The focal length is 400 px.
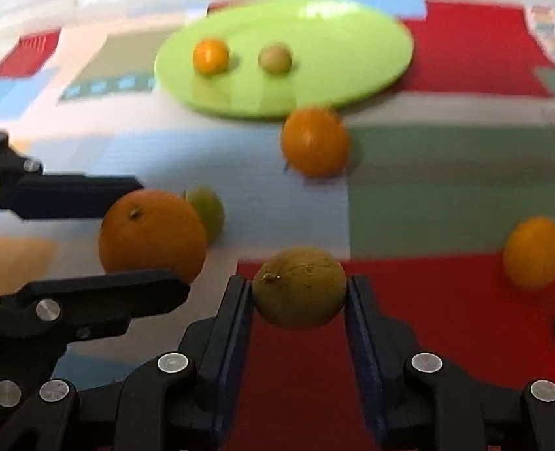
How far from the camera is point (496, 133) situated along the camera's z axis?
240mm

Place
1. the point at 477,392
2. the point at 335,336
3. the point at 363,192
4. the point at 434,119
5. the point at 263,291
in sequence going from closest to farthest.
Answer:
the point at 477,392, the point at 263,291, the point at 335,336, the point at 363,192, the point at 434,119

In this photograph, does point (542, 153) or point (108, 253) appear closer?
point (108, 253)

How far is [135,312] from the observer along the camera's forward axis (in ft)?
0.380

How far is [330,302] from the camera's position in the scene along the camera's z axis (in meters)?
0.109

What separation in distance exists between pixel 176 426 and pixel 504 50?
395 mm

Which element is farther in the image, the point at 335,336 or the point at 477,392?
the point at 335,336

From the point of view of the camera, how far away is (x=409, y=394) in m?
0.073

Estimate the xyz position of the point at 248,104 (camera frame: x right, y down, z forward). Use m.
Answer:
(-0.020, -0.079, 0.259)

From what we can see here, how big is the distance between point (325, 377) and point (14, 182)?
5.50 inches

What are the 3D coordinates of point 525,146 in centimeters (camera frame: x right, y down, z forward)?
(16.6, -5.0, 23.0)

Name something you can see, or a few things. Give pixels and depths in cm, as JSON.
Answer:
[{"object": "yellow-green fruit", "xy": [301, 287], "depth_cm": 10.8}]

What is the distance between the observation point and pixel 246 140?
25.7 cm

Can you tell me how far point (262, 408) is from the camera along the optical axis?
0.150 meters

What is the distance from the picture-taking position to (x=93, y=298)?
10.3 centimetres

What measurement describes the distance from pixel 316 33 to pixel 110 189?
10.89 inches

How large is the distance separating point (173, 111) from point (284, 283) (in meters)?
0.222

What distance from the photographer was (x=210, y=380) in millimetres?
75
